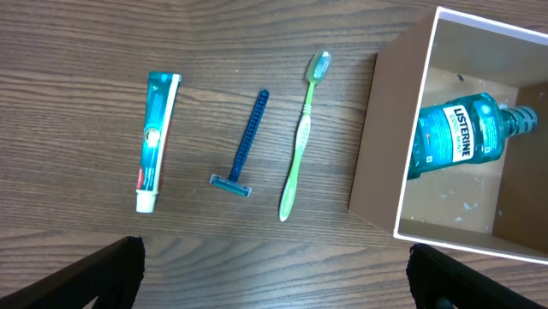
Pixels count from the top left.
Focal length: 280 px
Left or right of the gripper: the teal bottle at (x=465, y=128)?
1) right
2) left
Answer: 1
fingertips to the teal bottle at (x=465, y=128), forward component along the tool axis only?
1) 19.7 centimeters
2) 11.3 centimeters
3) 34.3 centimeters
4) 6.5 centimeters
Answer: 1
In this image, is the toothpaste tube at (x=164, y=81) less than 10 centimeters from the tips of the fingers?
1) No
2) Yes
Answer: 1
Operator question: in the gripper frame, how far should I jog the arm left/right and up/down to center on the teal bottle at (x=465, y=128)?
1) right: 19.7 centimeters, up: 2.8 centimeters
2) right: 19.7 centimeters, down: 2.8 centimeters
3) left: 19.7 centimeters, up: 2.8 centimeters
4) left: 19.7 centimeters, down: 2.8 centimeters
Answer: 2
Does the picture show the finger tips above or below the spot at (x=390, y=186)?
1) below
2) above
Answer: 1
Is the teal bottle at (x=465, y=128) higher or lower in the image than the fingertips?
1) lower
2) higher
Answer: 2
